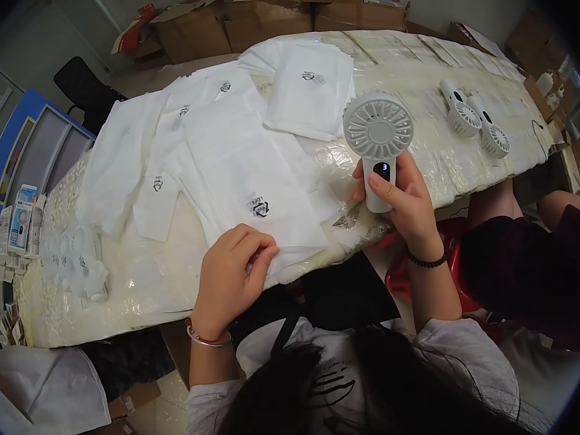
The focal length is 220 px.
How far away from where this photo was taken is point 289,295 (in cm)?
54.1

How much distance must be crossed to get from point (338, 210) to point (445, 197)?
0.18 m

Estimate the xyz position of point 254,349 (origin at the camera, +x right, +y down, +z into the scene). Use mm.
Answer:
(-69, 269, 391)

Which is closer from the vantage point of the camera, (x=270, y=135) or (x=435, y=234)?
(x=435, y=234)

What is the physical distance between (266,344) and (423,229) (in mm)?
363

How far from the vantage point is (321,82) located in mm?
296

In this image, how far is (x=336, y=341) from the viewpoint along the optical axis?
32.3cm

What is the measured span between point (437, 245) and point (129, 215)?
0.45 m

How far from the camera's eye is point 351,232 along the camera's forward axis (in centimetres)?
26.4

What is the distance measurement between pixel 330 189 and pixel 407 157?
10.4 centimetres

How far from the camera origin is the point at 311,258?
0.895ft

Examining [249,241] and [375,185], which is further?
[249,241]

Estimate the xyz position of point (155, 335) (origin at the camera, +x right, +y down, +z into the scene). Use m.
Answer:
(-0.521, 0.457, 0.660)

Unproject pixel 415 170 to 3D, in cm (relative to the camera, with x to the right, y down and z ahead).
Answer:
(13.6, -5.2, 20.9)

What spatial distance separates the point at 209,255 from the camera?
235 mm

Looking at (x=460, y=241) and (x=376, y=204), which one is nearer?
(x=376, y=204)

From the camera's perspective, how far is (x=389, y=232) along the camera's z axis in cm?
26.9

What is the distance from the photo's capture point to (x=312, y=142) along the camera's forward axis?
292mm

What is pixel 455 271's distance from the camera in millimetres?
529

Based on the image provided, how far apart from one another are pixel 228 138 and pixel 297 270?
0.20 metres

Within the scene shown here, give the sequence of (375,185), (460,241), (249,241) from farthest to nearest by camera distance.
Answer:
(460,241) > (249,241) > (375,185)

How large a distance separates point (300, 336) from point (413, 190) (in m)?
0.34

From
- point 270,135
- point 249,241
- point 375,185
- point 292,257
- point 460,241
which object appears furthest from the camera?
point 460,241
